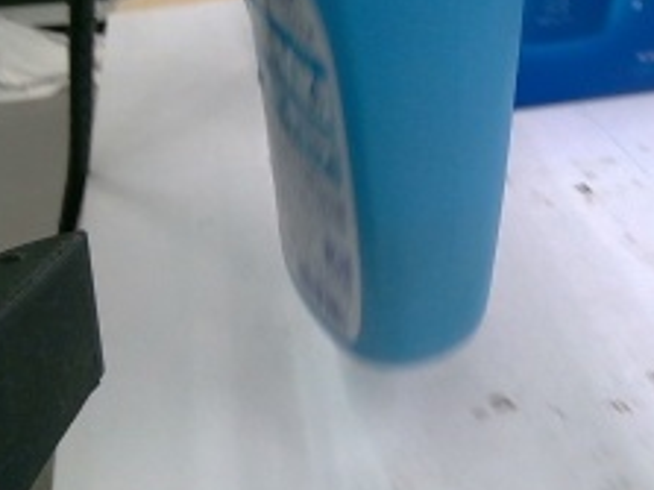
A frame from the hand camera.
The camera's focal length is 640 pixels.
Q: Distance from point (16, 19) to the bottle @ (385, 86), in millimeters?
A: approx 1927 mm
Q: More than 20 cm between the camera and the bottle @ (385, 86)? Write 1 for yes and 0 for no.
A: 0
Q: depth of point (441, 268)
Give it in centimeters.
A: That's 15.7 cm.
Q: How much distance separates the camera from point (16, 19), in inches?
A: Point (16, 19) sits about 68.6 in away.
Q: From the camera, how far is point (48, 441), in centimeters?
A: Around 8.1 cm.
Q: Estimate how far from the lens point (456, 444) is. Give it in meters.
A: Roughly 0.229 m.
